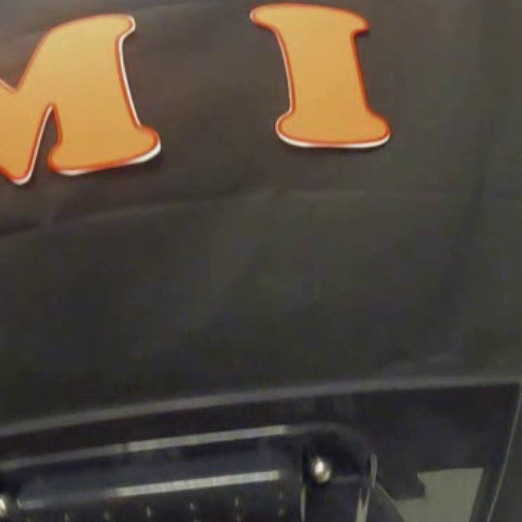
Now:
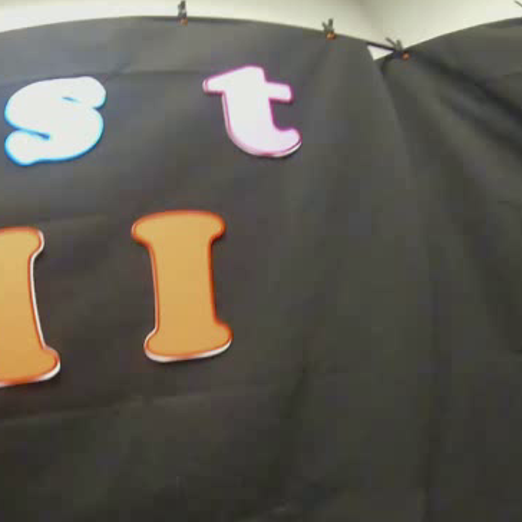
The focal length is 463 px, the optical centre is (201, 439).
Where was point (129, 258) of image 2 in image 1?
[249, 41]
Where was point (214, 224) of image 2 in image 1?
[354, 21]
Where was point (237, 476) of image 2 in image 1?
[395, 306]
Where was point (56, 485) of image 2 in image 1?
[158, 302]
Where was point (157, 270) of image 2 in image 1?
[286, 53]
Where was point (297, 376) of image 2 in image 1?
[469, 191]
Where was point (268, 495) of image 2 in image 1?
[431, 337]
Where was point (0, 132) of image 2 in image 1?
out of view
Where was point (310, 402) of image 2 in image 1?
[484, 225]
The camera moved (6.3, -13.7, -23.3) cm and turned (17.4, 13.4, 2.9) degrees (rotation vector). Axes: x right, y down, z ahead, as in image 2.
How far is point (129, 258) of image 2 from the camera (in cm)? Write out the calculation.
Match in image 1: (249, 41)
Lens distortion: too large to triangulate
Depth by eye ≈ 84.6 cm
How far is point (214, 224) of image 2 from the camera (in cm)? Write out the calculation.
Match in image 1: (354, 21)
Lens distortion: too large to triangulate
Depth by eye ≈ 87.0 cm
